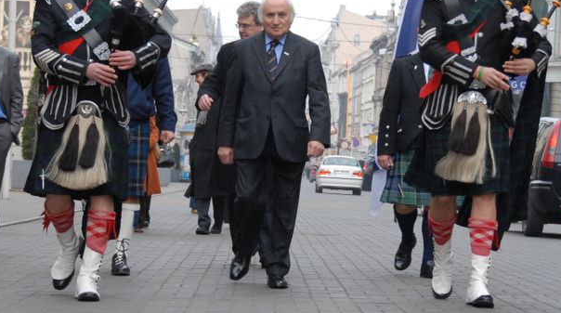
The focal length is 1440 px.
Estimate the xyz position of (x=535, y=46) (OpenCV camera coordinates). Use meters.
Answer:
(1.55, -0.67, 8.74)

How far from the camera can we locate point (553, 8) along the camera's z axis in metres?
9.20

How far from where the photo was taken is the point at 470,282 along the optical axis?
28.7 feet

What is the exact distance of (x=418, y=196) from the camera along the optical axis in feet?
36.0

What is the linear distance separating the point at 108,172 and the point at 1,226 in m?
8.47

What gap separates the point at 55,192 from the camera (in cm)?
852

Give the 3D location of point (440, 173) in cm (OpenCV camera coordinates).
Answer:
(97, 10, 871)

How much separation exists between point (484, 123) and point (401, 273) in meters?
2.93

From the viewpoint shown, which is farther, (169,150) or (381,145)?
(169,150)

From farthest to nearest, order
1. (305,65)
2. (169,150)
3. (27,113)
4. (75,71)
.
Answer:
(27,113) > (169,150) > (305,65) > (75,71)

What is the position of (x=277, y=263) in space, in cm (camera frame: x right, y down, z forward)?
(-2, 71, 960)

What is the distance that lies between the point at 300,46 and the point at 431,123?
4.22 feet

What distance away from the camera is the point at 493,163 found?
8609 mm

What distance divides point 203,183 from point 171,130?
16.3ft

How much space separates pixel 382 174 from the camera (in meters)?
13.7

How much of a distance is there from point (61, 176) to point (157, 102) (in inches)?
63.9

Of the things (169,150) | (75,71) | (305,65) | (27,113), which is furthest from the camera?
(27,113)

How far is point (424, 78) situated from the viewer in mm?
10980

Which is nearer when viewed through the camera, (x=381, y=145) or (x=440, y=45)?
(x=440, y=45)

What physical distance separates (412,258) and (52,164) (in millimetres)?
5441

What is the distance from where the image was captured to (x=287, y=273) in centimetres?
992

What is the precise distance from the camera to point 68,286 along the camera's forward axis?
936 centimetres
